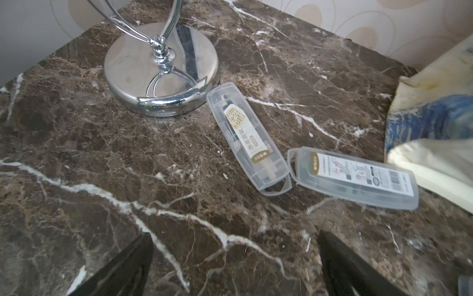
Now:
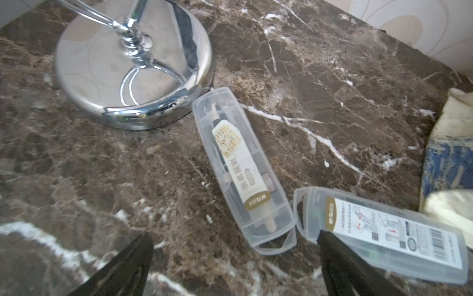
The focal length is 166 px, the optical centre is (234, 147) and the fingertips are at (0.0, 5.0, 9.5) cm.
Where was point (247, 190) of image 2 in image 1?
[253, 149]
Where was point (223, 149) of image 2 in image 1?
[233, 123]
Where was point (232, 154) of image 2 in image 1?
[239, 126]
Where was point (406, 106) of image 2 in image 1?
[369, 91]
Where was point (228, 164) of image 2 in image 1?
[237, 133]
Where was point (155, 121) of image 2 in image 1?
[178, 109]
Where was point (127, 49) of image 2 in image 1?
[157, 58]
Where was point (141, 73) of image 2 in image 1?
[164, 77]
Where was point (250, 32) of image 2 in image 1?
[245, 44]
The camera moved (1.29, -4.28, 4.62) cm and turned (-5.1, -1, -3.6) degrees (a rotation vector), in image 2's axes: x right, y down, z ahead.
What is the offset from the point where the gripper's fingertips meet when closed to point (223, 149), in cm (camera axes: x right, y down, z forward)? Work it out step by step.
Same point in image 1: (233, 123)
Lens distortion: small
With the camera's turn undone = (233, 123) rotated by (5.1, 1, 3.6) degrees = (238, 108)
Shift in y = 108 − 149 = -41 px
Pixels from centre = 108 − 147 = -39 px
Depth = (focal length × move down − pixels from centre × move ahead) / shift = (166 × (-4.28) − (-39) × 4.62) / (-41) = (-710.48 − (-180.18)) / (-41) = -530.3 / (-41) = 12.9 cm
Right of the camera = (x − centre x) × depth / focal length = (223 − 234) × 12.9 / 166 = -0.9 cm
Down from the camera = (y − centre y) × depth / focal length = (149 − 147) × 12.9 / 166 = 0.2 cm
From the fingertips = (right, down, depth) − fingertips = (-0.9, 0.2, 12.9) − (0.0, 5.0, 9.5) = (-0.9, -4.8, 3.4) cm
Between the fingers? no
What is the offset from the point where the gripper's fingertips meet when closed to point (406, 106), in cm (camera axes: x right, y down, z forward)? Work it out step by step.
Same point in image 1: (369, 91)
Lens distortion: small
With the camera's turn undone = (369, 91) rotated by (5.1, 1, 3.6) degrees = (382, 82)
Shift in x = 382 − 406 = -24 px
Pixels from centre = 382 − 234 = 148 px
Depth = (focal length × move right − pixels from centre × move ahead) / shift = (166 × 1.29 − 148 × 4.62) / (-24) = (214.14 − 683.76) / (-24) = -469.62 / (-24) = 19.6 cm
Right of the camera ≈ 20.4 cm
Down from the camera ≈ -4.6 cm
From the fingertips = (right, down, depth) − fingertips = (20.4, -4.6, 19.6) − (0.0, 5.0, 9.5) = (20.4, -9.6, 10.1) cm
Between the fingers? no
